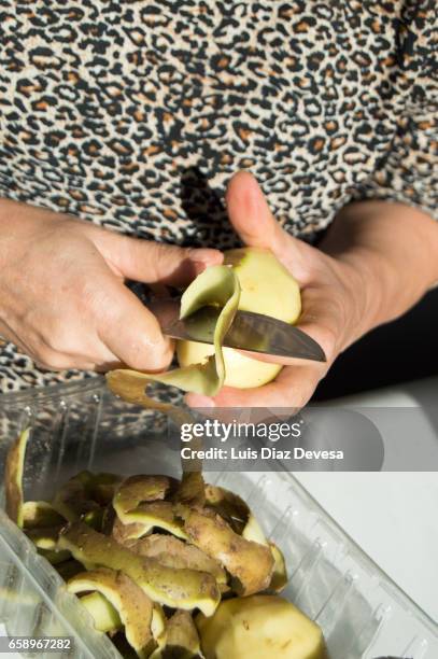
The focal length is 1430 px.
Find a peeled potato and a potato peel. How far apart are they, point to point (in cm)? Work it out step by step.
Peeled potato: pixel (259, 299), depth ≈ 76.9 cm
Potato peel: pixel (142, 570), depth ≈ 71.5 cm
Offset across the image ≈ 14.9 cm
Depth offset = 76.9 - 71.5 = 5.4 cm
Distance = √(offset across the image² + depth offset²) = √(14.9² + 5.4²) = 15.8 cm
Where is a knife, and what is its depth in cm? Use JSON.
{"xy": [245, 333], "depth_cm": 73.5}
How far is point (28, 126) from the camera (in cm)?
81.1
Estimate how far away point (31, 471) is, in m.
0.840
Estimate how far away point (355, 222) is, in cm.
94.4
